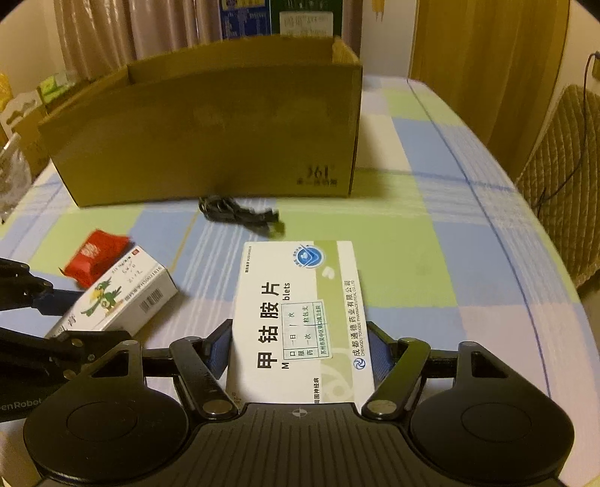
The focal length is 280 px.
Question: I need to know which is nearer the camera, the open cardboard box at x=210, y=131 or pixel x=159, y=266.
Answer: Pixel x=159, y=266

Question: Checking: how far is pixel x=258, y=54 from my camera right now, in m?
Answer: 0.318 meters

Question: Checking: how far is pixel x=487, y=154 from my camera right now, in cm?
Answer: 34.1 centimeters

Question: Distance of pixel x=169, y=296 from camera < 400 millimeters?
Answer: Yes

